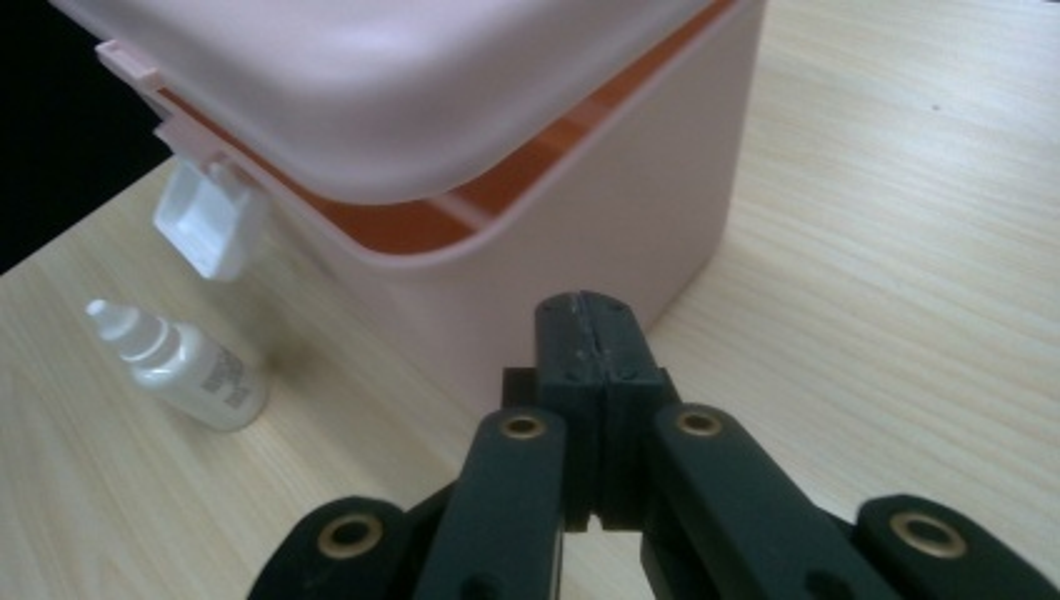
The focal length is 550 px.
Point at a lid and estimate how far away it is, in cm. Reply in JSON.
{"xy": [381, 93], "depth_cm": 8.3}
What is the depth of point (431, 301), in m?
0.126
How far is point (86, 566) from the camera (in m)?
0.228
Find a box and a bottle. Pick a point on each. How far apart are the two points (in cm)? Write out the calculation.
Box: pixel (483, 143), depth ≈ 9.7 cm
Bottle: pixel (196, 376), depth ≈ 21.8 cm
Difference across the image ≈ 13.9 cm
Depth difference = 21.8 − 9.7 = 12.1 cm
Total distance = √(difference across the image² + depth difference²) = √(13.9² + 12.1²) = 18.4 cm
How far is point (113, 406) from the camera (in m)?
0.274
